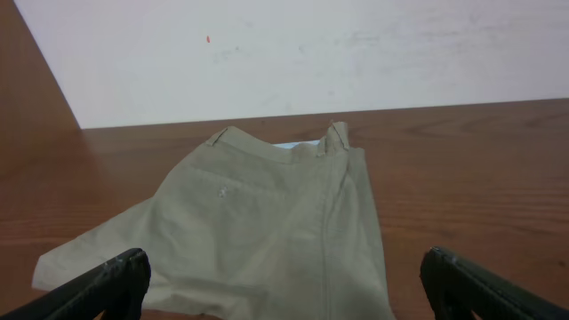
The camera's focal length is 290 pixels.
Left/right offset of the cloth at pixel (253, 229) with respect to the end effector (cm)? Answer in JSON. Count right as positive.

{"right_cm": -3.3}

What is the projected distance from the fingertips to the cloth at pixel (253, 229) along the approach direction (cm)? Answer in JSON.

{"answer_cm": 15.9}

